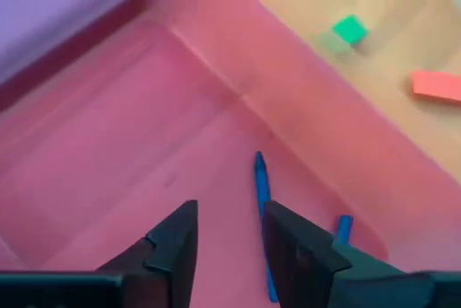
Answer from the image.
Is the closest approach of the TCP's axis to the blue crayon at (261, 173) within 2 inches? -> Yes.
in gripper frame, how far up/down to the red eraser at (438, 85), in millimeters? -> 38 millimeters up.
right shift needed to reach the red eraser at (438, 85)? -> Yes.
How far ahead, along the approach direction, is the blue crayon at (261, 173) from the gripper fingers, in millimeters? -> 74 millimeters.
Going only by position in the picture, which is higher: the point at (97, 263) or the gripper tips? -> The gripper tips.
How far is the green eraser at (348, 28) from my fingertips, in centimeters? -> 18.0 centimeters.
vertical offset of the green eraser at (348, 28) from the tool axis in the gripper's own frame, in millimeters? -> 77 millimeters up.
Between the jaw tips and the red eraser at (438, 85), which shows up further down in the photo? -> The jaw tips.
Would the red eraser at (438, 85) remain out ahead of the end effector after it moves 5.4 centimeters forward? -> Yes.
